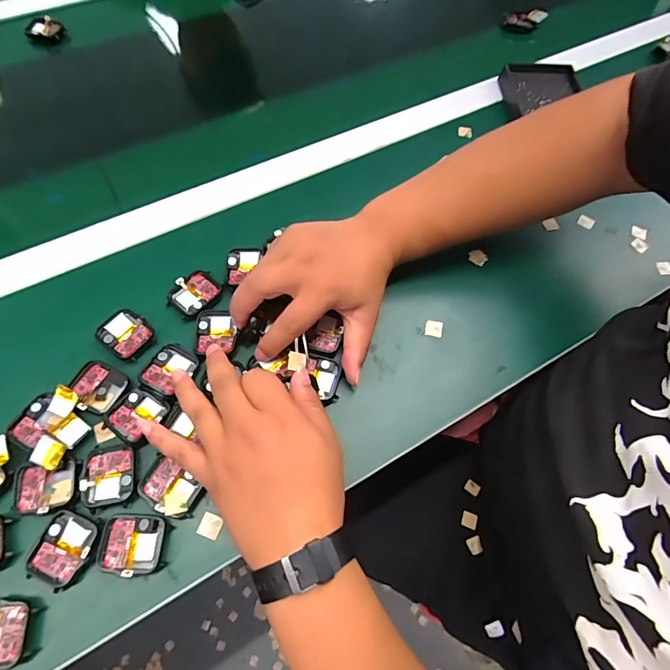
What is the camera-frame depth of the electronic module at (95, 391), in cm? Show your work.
Opposite edges: (112, 367), (81, 410)
Real size across the view ≈ 4.3 cm
Size in pixels = √((112 − 81)² + (410 − 367)²) = 53 px
Focal length ≈ 430 px
Depth = focal length × real size ÷ size in pixels = 430 × 4.3 ÷ 53 = 34.9 cm
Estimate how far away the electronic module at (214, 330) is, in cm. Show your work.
Opposite edges: (205, 311), (205, 355)
Real size across the view ≈ 3.9 cm
Size in pixels = 355 − 311 = 44 px
Depth = focal length × real size ÷ size in pixels = 430 × 3.9 ÷ 44 = 38.1 cm
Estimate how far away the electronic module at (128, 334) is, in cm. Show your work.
Opposite edges: (109, 349), (144, 317)
Real size across the view ≈ 4.1 cm
Size in pixels = √((144 − 109)² + (349 − 317)²) = 47 px
Depth = focal length × real size ÷ size in pixels = 430 × 4.1 ÷ 47 = 37.5 cm
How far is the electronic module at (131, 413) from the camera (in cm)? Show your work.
Opposite edges: (155, 396), (118, 436)
Real size across the view ≈ 4.4 cm
Size in pixels = √((155 − 118)² + (436 − 396)²) = 54 px
Depth = focal length × real size ÷ size in pixels = 430 × 4.4 ÷ 54 = 35.0 cm
